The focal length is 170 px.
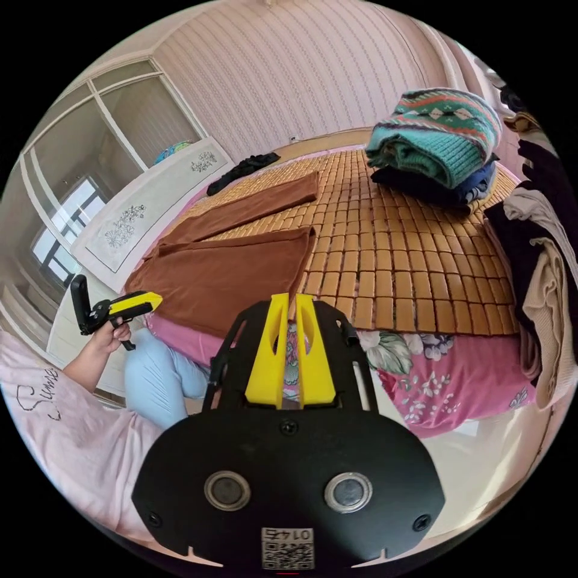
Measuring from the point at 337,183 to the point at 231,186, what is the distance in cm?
77.9

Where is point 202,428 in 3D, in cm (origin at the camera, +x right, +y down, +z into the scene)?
(-2.7, 4.4, 4.1)

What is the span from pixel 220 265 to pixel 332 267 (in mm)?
234

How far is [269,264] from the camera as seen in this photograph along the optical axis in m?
0.27

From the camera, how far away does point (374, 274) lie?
0.20m

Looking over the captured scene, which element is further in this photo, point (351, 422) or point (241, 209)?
point (241, 209)

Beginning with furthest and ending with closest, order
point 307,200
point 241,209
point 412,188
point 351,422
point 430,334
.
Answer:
point 241,209 > point 307,200 > point 412,188 > point 430,334 > point 351,422

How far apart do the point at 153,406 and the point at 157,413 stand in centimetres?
2.0

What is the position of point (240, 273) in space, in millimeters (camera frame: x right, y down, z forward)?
(-83, -38, 295)

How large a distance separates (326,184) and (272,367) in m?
0.48

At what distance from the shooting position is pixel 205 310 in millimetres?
278

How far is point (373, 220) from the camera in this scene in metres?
0.25

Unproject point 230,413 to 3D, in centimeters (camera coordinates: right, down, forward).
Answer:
(-1.9, 4.0, 4.6)

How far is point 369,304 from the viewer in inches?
7.00

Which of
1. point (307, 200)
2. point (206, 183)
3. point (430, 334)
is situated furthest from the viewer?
point (206, 183)

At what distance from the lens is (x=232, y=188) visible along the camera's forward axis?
803mm

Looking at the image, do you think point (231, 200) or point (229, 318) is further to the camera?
point (231, 200)

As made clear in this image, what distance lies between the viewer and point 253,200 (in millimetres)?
523

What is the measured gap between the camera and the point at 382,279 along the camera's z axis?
0.19m

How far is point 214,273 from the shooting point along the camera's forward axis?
0.33 meters

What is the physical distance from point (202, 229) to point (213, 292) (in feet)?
1.31

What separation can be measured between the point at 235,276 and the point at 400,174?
374mm

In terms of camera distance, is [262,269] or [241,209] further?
[241,209]
